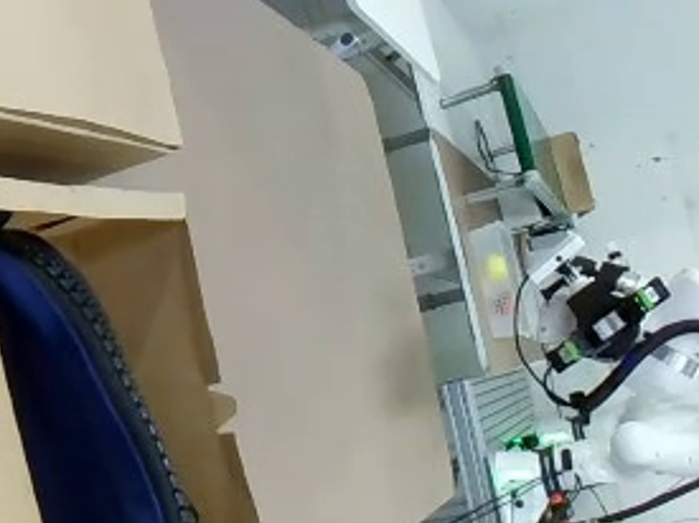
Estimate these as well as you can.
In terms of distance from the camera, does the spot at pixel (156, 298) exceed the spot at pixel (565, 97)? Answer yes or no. No.
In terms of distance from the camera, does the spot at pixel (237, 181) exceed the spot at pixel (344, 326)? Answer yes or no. No.
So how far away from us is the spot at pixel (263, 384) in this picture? Seen from the camera, the spot at pixel (263, 384) lies at a depth of 0.744 metres.
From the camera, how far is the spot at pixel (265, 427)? The spot at pixel (265, 427) is at a depth of 0.731 metres.
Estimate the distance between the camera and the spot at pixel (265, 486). The spot at pixel (265, 486) is at a depth of 0.706 metres.
